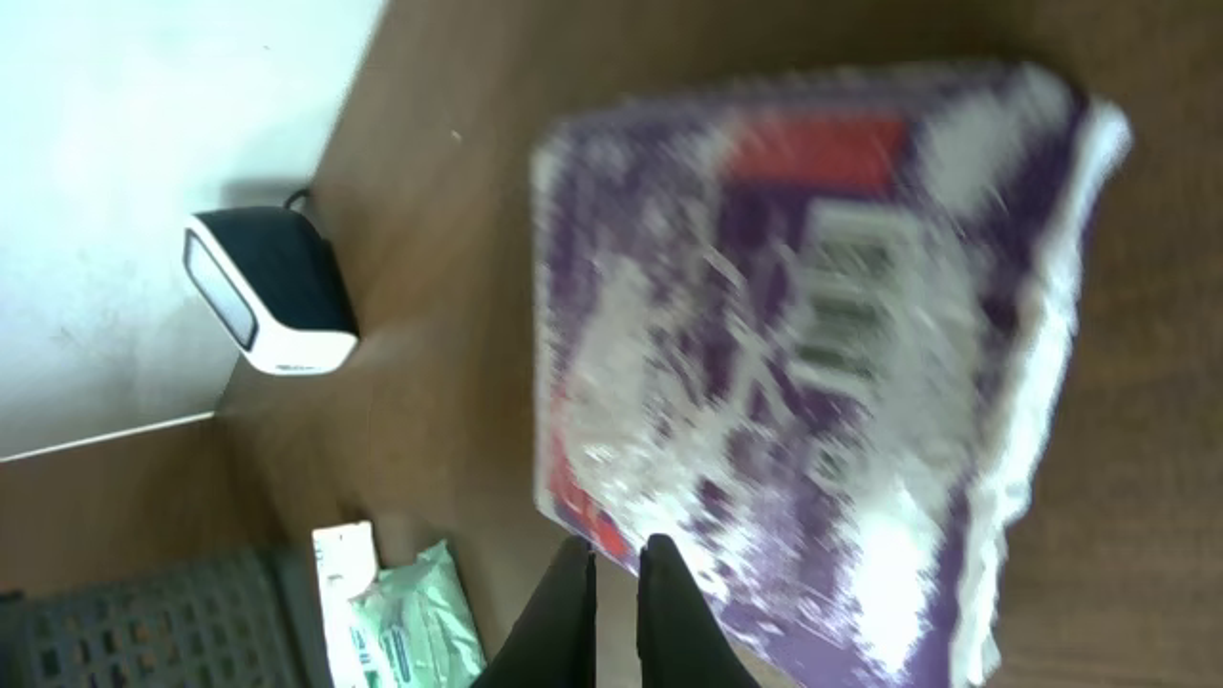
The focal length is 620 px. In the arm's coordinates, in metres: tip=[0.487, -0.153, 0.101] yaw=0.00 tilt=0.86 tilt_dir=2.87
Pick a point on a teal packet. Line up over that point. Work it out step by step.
Teal packet: at (413, 633)
Spot straight below the gripper: (913, 410)
Offset right in the image ≈ -0.264 m
Offset up in the image ≈ -0.205 m
Image right, in the arm's axes = (cos(yaw), sin(yaw)) = (cos(0.00), sin(0.00)) = (1.000, 0.000)
Image up, in the arm's axes = (-sin(yaw), cos(yaw)) = (0.000, 1.000)
Move = offset right × image right + offset up × image up = -0.264 × (1.000, 0.000) + (-0.205) × (0.000, 1.000) = (-0.264, -0.205) m
Goal = tip + move = (0.487, -0.153) + (-0.264, -0.205) = (0.223, -0.358) m
Length of the move = √((-0.264)² + (-0.205)²) = 0.334 m
Already lined up (within 0.02 m)? 0.334 ≥ 0.02, so no
